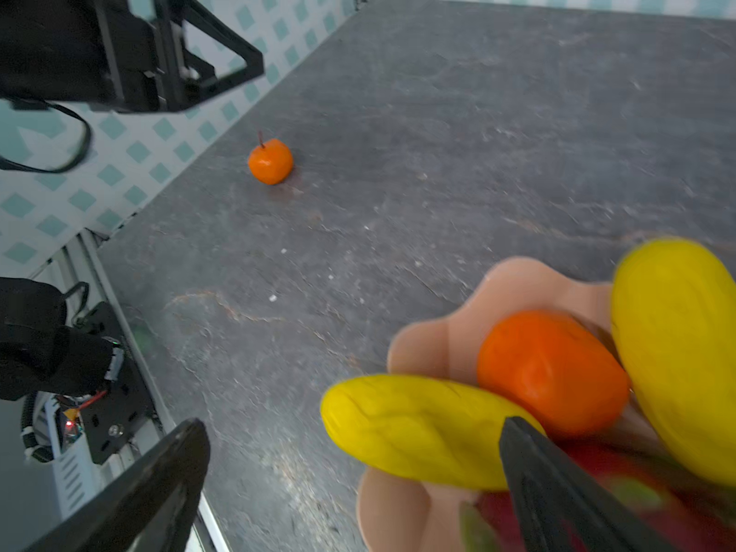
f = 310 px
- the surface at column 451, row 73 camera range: 0.45 m
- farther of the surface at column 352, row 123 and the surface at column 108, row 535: the surface at column 352, row 123
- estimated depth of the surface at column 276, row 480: 0.27 m
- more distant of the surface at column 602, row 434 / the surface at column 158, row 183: the surface at column 158, row 183
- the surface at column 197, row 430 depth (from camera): 0.09 m
